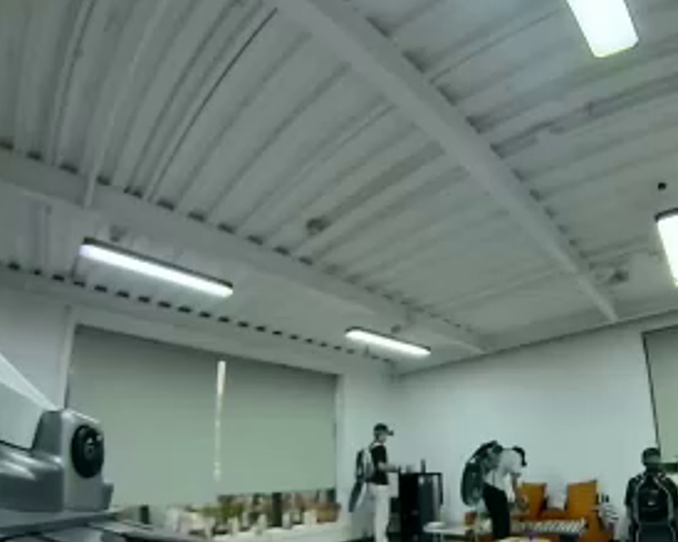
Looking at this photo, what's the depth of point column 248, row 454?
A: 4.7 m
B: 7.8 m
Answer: A
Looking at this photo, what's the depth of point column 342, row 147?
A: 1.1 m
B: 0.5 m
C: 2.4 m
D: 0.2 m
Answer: C
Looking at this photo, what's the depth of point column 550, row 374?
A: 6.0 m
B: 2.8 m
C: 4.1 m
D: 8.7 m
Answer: C
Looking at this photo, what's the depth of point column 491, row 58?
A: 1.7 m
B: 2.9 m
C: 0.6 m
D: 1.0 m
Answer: A
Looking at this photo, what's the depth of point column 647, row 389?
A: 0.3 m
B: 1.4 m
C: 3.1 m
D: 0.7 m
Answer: C
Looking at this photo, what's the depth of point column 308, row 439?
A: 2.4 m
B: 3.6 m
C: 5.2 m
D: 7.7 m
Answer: C
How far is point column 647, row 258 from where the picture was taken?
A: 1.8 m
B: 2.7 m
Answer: B
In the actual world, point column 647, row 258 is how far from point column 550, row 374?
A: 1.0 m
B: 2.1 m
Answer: B
